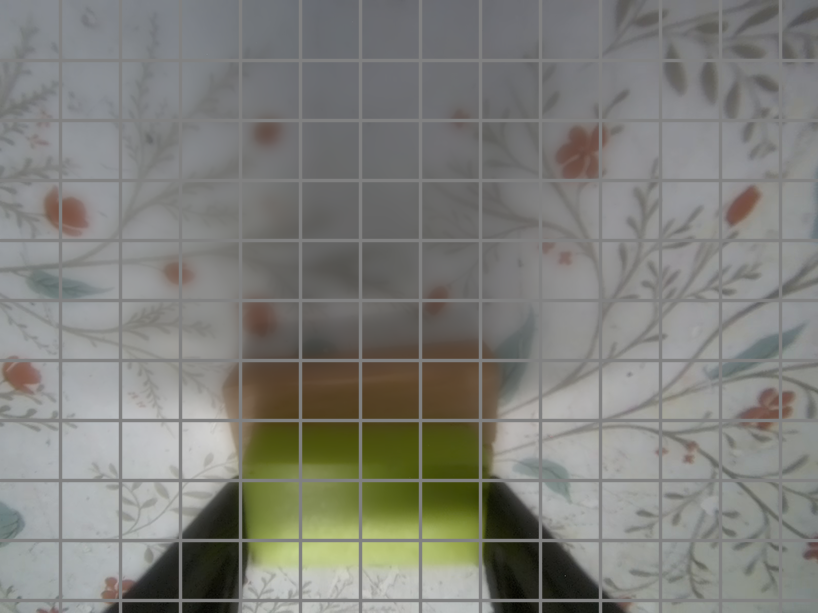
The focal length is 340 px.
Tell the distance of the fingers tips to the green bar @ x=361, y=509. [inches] 0.4 in
